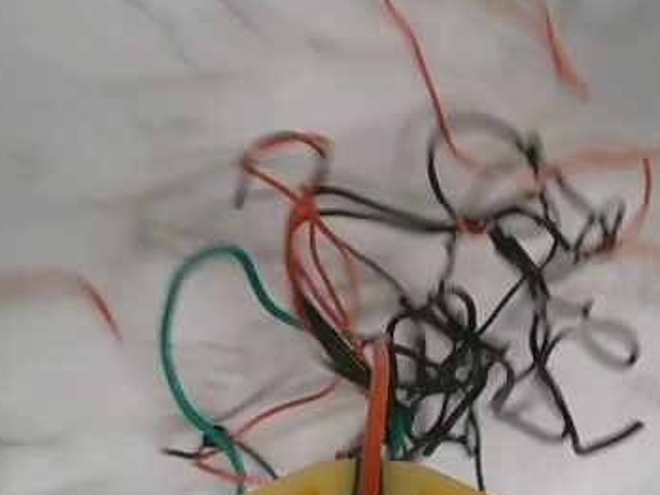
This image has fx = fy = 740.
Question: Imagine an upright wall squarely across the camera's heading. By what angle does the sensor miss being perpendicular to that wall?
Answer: 27°

